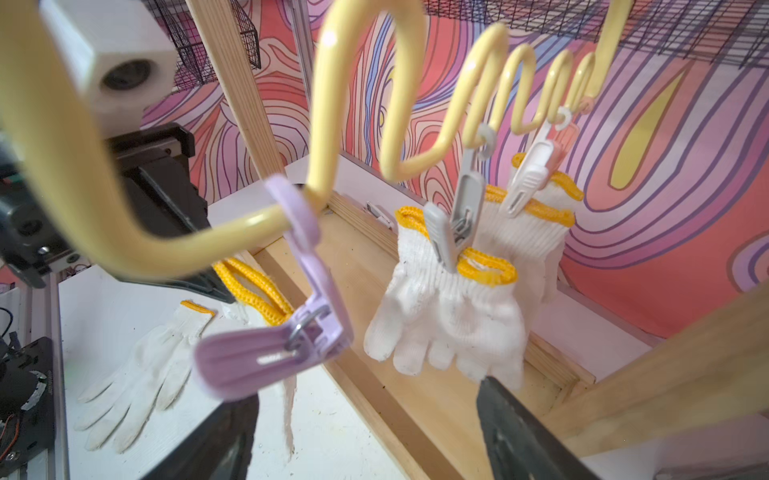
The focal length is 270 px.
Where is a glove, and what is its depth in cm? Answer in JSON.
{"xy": [444, 315], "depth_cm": 22.1}
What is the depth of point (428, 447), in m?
0.344
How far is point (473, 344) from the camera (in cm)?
23.3
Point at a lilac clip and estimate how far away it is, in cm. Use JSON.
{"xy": [233, 382], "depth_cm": 6.6}
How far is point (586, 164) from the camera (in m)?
0.396
